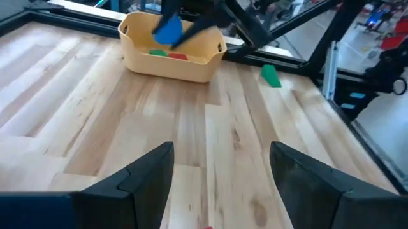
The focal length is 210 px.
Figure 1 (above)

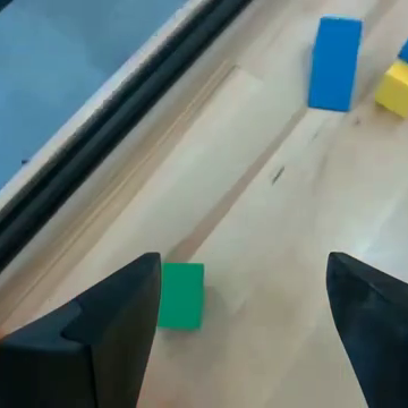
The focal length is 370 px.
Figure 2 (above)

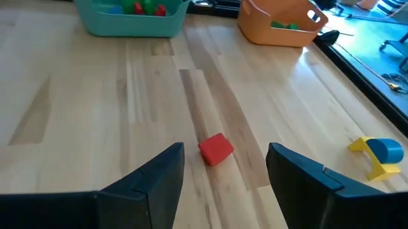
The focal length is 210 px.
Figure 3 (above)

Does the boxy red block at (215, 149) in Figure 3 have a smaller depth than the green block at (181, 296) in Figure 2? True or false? False.
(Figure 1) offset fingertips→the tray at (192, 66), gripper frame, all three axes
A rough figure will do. Left: 4 centimeters; up: 1 centimeter; forward: 31 centimeters.
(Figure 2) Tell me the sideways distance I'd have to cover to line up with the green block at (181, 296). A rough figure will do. Left: 3 centimeters.
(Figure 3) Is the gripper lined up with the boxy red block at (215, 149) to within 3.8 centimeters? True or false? False.
